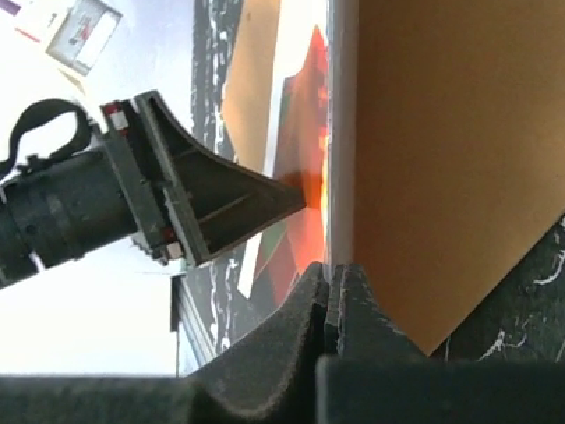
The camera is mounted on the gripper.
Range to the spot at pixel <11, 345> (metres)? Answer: Roughly 0.774 m.
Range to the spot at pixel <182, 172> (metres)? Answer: Roughly 0.350 m.
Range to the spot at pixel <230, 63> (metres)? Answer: Roughly 0.527 m.
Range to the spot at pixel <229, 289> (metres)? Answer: Roughly 0.600 m.
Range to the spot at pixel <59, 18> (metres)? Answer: Roughly 0.337 m.
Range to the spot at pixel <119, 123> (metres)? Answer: Roughly 0.344 m.
